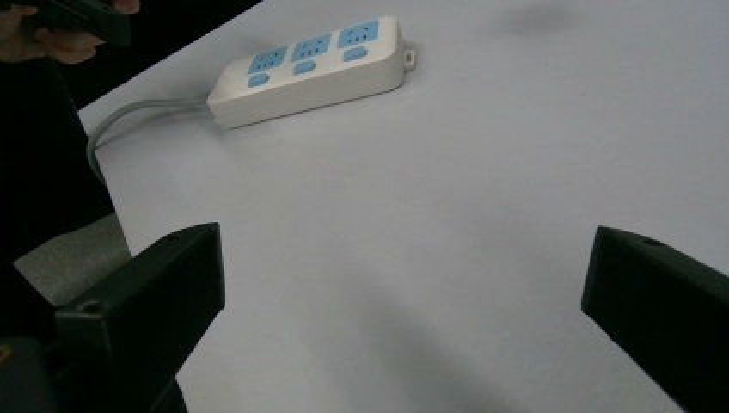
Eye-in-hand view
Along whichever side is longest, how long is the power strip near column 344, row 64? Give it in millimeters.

around 165 mm

